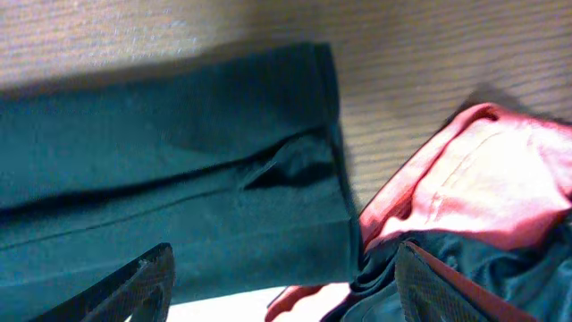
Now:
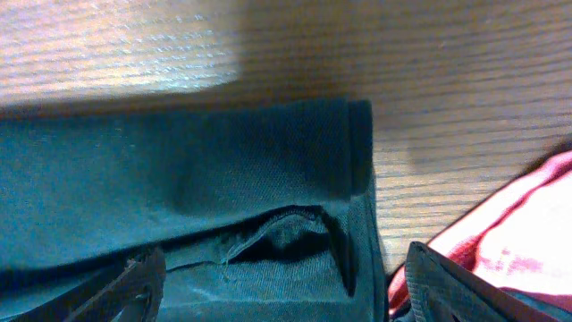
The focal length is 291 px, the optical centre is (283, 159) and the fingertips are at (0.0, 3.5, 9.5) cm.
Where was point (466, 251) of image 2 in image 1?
[406, 199]
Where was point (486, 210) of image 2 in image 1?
[416, 162]
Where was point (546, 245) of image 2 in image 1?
[465, 188]
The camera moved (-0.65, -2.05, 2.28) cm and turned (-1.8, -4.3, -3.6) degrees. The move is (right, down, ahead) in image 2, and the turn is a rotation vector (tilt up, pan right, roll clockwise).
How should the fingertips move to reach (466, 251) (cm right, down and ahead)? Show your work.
Match in image 1: (406, 199)
Lens distortion: small
Corrected for the turn = (406, 199) rotated by (1.8, 4.3, 3.6) degrees = (429, 200)
Parallax in y = 200 − 251 = -51 px
Pixels from centre = 200 − 159 = 41 px
Depth = (focal length × move down − pixels from centre × move ahead) / parallax = (291 × (-2.05) − 41 × 2.28) / (-51) = (-596.55 − 93.48) / (-51) = -690.03 / (-51) = 13.5 cm
Right of the camera = (x − centre x) × depth / focal length = (466 − 283) × 13.5 / 291 = 8.5 cm
Down from the camera = (y − centre y) × depth / focal length = (251 − 159) × 13.5 / 291 = 4.3 cm
From the fingertips = (right, down, depth) − fingertips = (8.5, 4.3, 13.5) − (0.0, 3.5, 9.5) = (8.5, 0.8, 4.0) cm
Between the fingers? no
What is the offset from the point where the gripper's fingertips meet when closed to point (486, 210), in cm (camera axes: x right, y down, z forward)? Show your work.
Match in image 1: (416, 162)
Lens distortion: small
Corrected for the turn = (416, 162) rotated by (1.8, 4.3, 3.6) degrees = (443, 162)
Parallax in y = 162 − 210 = -48 px
Pixels from centre = 162 − 159 = 3 px
Depth = (focal length × move down − pixels from centre × move ahead) / parallax = (291 × (-2.05) − 3 × 2.28) / (-48) = (-596.55 − 6.84) / (-48) = -603.39 / (-48) = 12.6 cm
Right of the camera = (x − centre x) × depth / focal length = (486 − 283) × 12.6 / 291 = 8.8 cm
Down from the camera = (y − centre y) × depth / focal length = (210 − 159) × 12.6 / 291 = 2.2 cm
From the fingertips = (right, down, depth) − fingertips = (8.8, 2.2, 12.6) − (0.0, 3.5, 9.5) = (8.8, -1.3, 3.1) cm
Between the fingers? no
